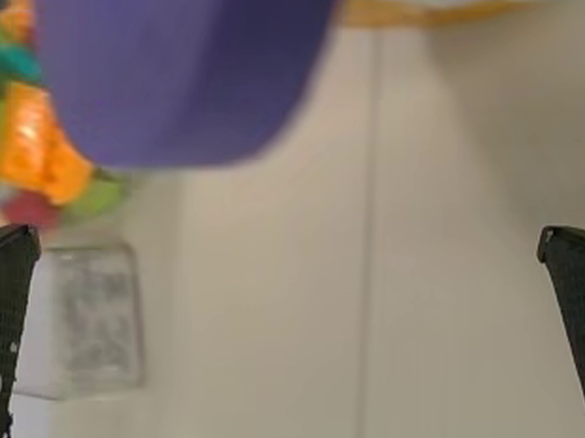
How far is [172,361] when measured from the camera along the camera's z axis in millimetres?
442

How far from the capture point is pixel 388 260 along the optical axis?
29.4 centimetres

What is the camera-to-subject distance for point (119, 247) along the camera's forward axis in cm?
47.2

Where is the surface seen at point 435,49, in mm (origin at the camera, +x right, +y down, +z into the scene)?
(51, -61, 271)

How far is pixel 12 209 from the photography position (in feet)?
1.454

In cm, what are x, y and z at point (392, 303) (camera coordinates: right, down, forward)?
(3.8, 3.3, 29.3)

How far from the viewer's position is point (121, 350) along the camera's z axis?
0.465 m

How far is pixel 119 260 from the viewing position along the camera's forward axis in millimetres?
469

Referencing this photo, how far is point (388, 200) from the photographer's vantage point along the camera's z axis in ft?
0.960

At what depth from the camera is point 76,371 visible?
0.467 metres

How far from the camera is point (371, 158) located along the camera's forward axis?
29.9 centimetres

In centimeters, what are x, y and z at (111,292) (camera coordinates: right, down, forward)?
(-11.6, 4.7, 47.0)
